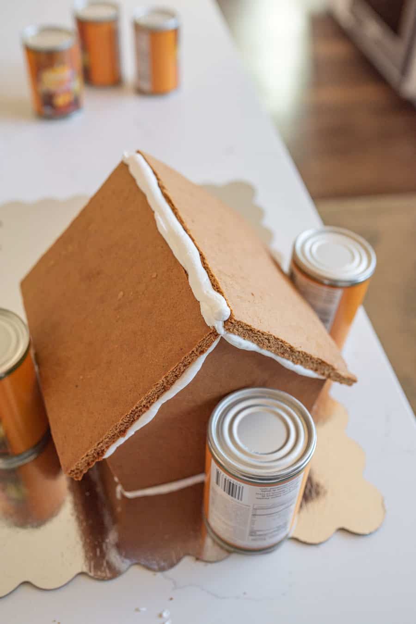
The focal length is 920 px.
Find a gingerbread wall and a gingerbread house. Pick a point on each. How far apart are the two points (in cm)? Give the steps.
Gingerbread wall: pixel (194, 412), depth ≈ 69.2 cm
Gingerbread house: pixel (163, 327), depth ≈ 65.4 cm
Offset in the image plane ≈ 6.9 cm
Depth offset = 69.2 - 65.4 = 3.8 cm
Distance = sqrt(offset in the image plane^2 + depth offset^2) = sqrt(6.9^2 + 3.8^2) = 7.9 cm
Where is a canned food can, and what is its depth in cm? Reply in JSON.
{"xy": [256, 468], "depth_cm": 63.4}
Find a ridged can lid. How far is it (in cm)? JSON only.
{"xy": [261, 435], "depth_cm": 65.8}
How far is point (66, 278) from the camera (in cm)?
77.7
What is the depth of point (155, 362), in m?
0.647
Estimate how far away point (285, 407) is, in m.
0.677
